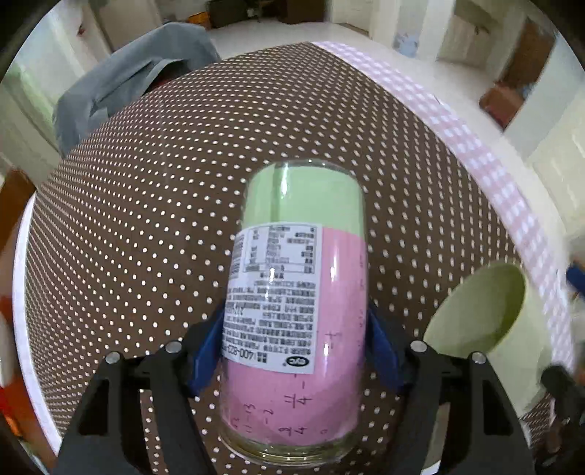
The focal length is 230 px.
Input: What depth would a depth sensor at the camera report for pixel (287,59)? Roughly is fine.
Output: Its depth is about 24 cm.
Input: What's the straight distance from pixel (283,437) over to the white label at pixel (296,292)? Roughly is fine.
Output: 6 cm or so.
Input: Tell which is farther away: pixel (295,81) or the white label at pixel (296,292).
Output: It would be pixel (295,81).
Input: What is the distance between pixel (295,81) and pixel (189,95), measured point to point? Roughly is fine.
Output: Around 13 cm.
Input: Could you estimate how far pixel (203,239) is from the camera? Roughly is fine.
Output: Close to 15 cm.
